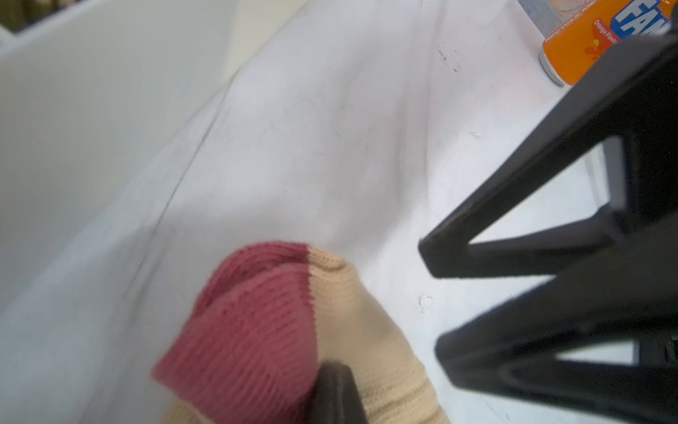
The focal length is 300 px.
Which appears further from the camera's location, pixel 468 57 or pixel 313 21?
pixel 468 57

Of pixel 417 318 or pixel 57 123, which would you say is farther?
pixel 417 318

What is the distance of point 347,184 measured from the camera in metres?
0.162

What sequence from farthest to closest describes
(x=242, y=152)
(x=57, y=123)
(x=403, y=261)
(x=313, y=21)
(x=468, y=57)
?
(x=468, y=57)
(x=313, y=21)
(x=403, y=261)
(x=242, y=152)
(x=57, y=123)

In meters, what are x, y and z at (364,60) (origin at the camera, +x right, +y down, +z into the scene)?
(0.018, -0.099, 0.208)

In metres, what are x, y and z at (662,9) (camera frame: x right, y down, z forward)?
(0.309, -0.180, 0.287)

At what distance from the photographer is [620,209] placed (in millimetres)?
92

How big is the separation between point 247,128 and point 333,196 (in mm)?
53

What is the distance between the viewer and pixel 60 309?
9.1 centimetres

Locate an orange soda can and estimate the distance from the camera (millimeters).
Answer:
[594, 23], 323 millimeters

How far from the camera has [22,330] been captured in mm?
85

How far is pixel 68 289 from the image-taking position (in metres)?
0.093

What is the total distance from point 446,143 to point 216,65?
0.529 feet

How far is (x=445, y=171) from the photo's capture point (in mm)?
208

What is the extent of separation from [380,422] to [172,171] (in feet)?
0.379

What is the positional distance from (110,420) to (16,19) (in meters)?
0.103

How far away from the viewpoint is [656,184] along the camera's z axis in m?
0.084

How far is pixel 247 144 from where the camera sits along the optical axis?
141mm
